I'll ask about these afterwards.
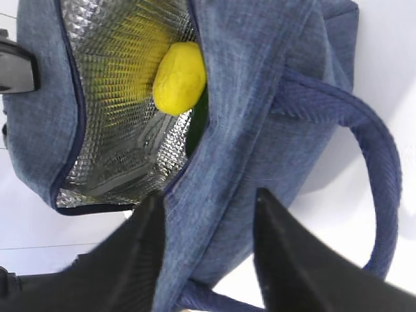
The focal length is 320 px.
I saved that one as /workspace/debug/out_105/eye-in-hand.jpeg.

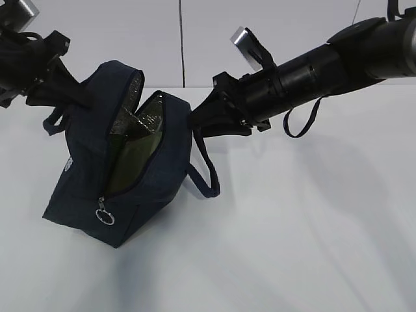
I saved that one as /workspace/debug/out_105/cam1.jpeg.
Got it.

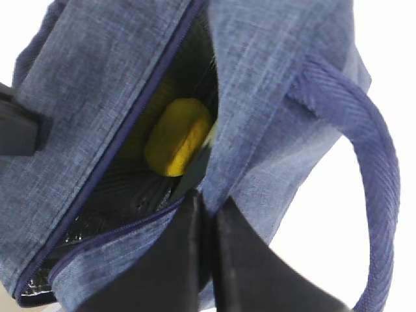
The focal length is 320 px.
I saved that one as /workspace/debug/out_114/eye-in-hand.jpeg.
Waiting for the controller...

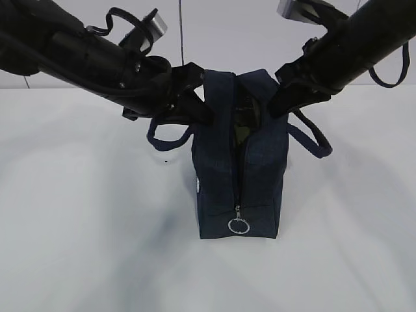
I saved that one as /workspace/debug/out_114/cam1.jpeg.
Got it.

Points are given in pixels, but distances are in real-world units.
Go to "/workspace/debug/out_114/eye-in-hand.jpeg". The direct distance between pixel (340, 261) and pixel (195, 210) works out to 227 millimetres.
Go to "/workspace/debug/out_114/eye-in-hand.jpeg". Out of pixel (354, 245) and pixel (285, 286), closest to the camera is pixel (285, 286).
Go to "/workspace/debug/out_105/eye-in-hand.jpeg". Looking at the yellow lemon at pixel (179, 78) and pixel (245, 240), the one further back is the yellow lemon at pixel (179, 78).
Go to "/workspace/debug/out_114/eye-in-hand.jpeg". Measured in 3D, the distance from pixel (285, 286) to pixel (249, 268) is 10 millimetres.
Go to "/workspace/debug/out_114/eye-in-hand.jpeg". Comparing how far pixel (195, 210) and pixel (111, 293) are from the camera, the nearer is pixel (111, 293).
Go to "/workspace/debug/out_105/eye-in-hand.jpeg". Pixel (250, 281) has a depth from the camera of 309 millimetres.
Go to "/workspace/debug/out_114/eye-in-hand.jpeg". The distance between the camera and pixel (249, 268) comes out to 70 millimetres.
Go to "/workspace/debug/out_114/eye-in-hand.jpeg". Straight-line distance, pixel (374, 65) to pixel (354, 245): 161 millimetres.
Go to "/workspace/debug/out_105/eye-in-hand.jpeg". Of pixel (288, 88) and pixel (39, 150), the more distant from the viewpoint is pixel (39, 150).
